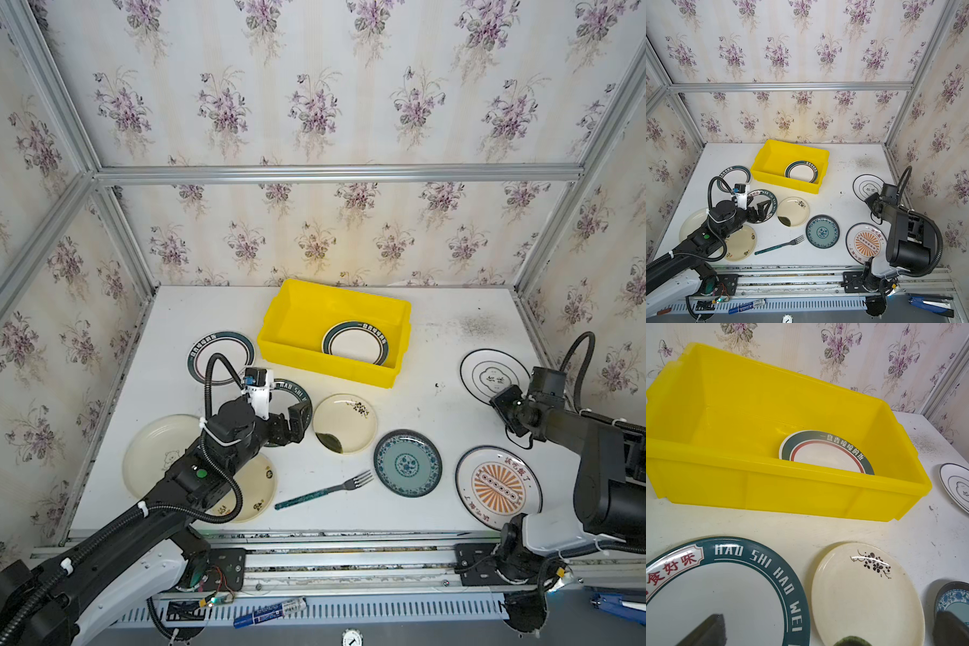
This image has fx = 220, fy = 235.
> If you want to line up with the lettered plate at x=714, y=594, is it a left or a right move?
left
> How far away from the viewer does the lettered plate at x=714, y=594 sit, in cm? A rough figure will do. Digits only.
23
